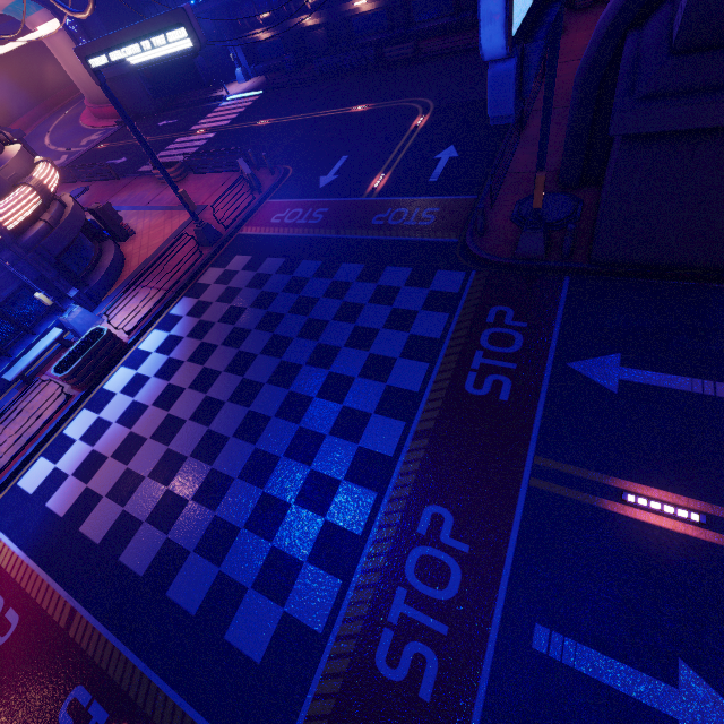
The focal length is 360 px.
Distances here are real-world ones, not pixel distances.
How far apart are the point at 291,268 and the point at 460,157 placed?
8864mm

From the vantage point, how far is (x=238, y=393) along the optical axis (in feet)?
36.1

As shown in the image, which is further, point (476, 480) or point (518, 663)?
point (476, 480)

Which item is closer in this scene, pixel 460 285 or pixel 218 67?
pixel 460 285

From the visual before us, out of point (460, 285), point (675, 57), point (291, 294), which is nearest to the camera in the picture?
point (675, 57)

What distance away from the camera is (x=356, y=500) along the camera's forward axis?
8.09 meters

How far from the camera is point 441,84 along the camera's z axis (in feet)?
69.4

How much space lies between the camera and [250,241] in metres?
16.3

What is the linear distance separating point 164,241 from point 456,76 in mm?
19061

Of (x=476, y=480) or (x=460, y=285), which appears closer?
(x=476, y=480)

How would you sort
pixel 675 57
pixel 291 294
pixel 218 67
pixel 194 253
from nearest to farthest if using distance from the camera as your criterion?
pixel 675 57, pixel 291 294, pixel 194 253, pixel 218 67

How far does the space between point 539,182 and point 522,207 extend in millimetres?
3219

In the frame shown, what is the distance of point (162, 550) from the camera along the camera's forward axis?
864cm

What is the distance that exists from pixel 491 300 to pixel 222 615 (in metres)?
10.1

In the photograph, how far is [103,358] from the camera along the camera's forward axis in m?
13.2

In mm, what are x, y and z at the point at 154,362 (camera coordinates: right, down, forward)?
(-7450, 20, 12992)

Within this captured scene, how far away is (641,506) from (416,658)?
15.9 feet

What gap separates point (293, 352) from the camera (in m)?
11.4

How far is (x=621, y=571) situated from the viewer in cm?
615

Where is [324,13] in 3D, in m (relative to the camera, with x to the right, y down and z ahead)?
(-2.91, -26.84, 27.84)

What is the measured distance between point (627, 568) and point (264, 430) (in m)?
8.27

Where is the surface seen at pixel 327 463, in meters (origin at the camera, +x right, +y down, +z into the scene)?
(-0.84, 2.46, 8.81)

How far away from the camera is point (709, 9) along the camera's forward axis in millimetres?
6027
